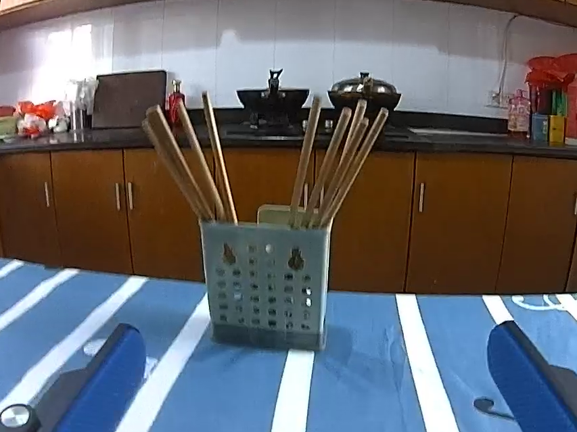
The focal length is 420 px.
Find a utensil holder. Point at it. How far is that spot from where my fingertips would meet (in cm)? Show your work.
Where the fingertips would meet: at (321, 327), depth: about 12.9 cm
Utensil holder: at (264, 271), depth: about 41.6 cm
Ahead = object depth - fingertip depth = 41.6 - 12.9 = 28.7 cm
Right of the fingertips: about -5.4 cm
Down from the fingertips: about 2.3 cm
Straight-line distance = sqrt(ahead^2 + right^2 + down^2) = sqrt(28.7^2 + (-5.4)^2 + 2.3^2) = 29.3 cm
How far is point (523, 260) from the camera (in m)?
1.645
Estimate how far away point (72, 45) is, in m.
1.922
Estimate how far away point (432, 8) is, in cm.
191.0
